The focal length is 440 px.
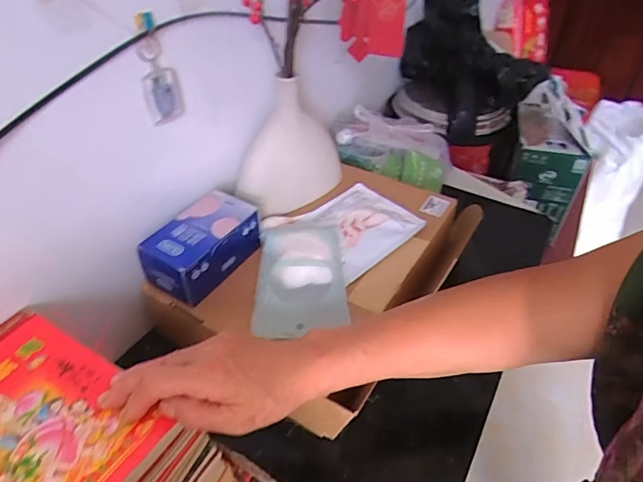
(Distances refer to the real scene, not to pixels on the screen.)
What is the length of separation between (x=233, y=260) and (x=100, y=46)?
24.6 centimetres

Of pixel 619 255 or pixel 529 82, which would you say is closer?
pixel 619 255

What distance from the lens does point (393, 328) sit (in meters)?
0.37

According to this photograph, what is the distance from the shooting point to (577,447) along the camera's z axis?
114.3 cm

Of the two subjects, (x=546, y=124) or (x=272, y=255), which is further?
(x=546, y=124)

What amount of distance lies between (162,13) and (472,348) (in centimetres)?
41.4

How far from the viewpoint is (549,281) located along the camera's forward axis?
1.217 feet

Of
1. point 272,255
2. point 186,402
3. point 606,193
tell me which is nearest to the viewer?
point 186,402

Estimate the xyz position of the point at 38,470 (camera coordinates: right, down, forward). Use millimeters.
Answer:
(-193, 156, 298)

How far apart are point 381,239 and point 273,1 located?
12.81 inches

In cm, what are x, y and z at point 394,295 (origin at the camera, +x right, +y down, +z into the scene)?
(8.3, 6.2, 49.8)

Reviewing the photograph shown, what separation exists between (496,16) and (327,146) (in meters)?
1.07

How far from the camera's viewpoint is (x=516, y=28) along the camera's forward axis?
139.6cm

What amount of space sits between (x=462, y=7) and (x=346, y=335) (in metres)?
0.70

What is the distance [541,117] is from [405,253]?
1.858 feet

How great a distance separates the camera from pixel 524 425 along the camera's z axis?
3.805 feet

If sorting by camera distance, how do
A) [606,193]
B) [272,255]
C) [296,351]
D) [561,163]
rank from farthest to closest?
[606,193], [561,163], [272,255], [296,351]

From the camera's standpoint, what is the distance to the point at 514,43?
143.8 centimetres

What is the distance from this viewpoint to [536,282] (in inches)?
14.85

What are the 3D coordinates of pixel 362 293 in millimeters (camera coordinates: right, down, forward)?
(46, 59, 493)

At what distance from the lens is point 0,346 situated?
370mm

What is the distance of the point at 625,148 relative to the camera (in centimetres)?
126.2

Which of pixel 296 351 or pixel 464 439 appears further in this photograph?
pixel 464 439
